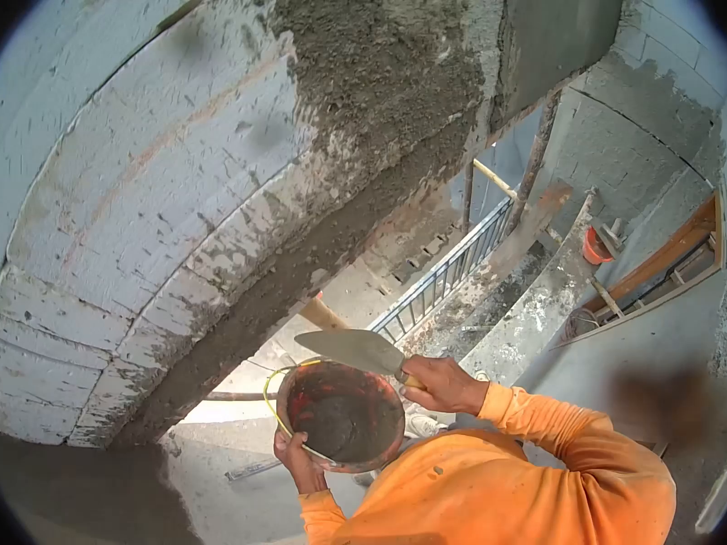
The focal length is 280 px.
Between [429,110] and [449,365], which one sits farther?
[449,365]

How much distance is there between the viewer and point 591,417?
0.27 meters

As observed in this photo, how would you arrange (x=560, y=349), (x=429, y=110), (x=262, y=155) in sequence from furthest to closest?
(x=560, y=349) > (x=429, y=110) > (x=262, y=155)

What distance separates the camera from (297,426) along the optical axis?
688 mm

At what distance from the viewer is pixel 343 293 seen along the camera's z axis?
7.02 m

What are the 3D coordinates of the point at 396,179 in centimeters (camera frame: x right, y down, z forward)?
(5.4, -15.5, 44.6)

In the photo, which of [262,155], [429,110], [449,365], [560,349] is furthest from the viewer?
[560,349]

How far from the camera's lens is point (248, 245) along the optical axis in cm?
32.8

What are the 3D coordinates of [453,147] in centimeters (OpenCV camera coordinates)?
(17.5, -24.5, 48.9)

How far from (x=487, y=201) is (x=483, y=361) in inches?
90.97

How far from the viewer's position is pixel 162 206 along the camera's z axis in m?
0.21

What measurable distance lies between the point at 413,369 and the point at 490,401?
0.452 ft

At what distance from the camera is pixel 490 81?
0.39m

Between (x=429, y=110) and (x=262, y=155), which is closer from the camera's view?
(x=262, y=155)

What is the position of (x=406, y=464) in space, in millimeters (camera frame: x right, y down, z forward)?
(63, 290, 346)

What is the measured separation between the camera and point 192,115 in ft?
0.57

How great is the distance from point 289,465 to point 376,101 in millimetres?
610

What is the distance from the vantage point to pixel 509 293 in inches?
102.52

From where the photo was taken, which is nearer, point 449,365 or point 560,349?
point 449,365

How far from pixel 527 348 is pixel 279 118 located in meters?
1.54

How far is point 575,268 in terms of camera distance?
1.40 metres

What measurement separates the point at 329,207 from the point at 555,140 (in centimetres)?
218.8

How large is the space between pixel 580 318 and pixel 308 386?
6.168 feet
